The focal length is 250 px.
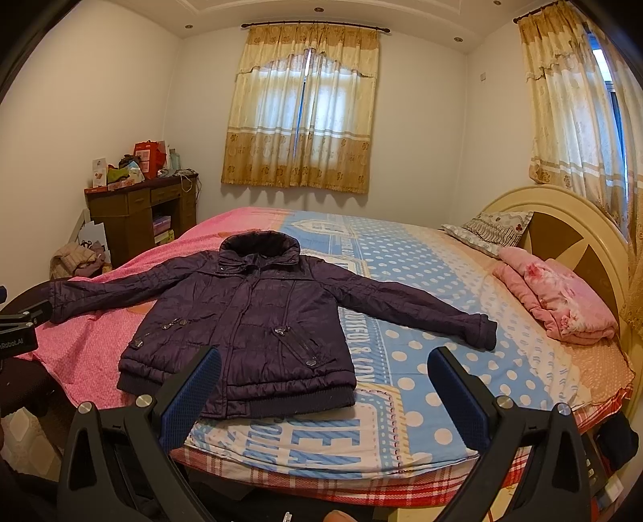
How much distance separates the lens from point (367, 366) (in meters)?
0.412

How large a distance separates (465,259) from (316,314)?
905mm

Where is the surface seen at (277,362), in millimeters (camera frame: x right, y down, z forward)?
(-72, 135, 363)

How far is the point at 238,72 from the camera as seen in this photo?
1.776m

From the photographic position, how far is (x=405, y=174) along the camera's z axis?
2.255 m

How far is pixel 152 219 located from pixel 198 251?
1578mm

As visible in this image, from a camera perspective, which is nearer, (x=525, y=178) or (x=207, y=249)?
(x=207, y=249)

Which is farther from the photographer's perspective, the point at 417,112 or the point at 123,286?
the point at 417,112

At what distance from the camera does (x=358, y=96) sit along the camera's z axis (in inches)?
75.45

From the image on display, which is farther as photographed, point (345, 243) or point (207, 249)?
point (345, 243)

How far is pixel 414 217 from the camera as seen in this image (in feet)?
7.973

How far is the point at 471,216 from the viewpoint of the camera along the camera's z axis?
1952 millimetres

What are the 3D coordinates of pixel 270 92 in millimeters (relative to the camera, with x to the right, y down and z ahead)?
(-537, -1815, 1906)

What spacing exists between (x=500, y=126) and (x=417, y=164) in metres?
0.987

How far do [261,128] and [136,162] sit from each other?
1277mm

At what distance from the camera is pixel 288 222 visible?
129.3 centimetres

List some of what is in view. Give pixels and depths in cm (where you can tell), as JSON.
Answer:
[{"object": "headboard", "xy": [578, 237]}, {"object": "pillow", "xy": [488, 231], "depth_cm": 137.1}, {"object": "pink folded blanket", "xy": [558, 293]}]

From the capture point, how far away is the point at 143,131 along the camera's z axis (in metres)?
1.704
